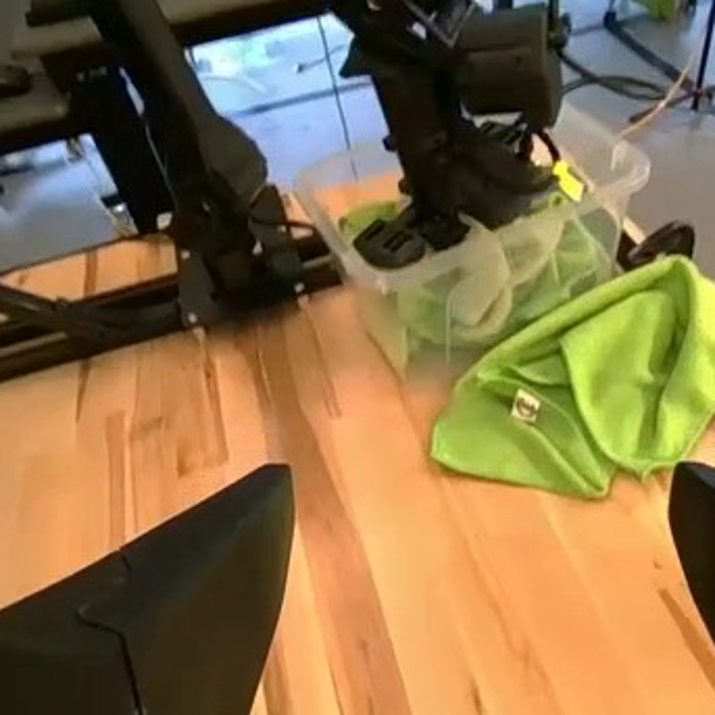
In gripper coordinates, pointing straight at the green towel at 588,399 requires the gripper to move down.
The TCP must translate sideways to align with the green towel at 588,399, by 11.7 centimetres right.
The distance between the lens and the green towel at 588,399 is 54.1 centimetres.
